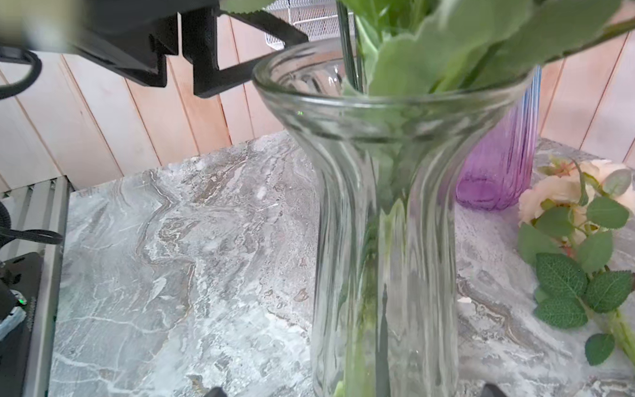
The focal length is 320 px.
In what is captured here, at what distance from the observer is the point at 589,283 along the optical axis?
256 millimetres

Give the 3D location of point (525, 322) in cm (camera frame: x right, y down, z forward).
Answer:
(18.2, 10.1, 25.5)

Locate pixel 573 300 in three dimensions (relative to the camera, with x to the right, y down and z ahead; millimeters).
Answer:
(228, 85, 257)

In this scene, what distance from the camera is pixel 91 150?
594 millimetres

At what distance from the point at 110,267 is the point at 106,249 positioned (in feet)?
0.129

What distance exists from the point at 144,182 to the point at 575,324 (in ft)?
1.907

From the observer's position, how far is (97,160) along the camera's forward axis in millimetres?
602

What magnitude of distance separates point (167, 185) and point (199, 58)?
1.118ft

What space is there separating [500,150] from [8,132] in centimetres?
69.1

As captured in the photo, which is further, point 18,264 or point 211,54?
point 18,264

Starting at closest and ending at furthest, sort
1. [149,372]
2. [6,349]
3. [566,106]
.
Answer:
[149,372]
[6,349]
[566,106]

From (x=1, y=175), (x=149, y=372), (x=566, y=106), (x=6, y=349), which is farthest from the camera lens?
(x=1, y=175)

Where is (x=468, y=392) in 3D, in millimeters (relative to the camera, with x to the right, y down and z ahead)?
(111, 134, 216)

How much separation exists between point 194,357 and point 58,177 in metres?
0.474

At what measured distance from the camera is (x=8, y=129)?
1.757 ft

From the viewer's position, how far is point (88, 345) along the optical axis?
0.300 m

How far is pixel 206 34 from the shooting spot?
219mm

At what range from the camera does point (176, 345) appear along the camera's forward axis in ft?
0.940

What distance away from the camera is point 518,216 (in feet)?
1.209

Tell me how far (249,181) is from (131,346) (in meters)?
0.265

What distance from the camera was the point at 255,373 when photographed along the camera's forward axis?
0.253 metres

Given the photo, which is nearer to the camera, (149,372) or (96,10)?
(96,10)

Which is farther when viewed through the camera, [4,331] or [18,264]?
[18,264]
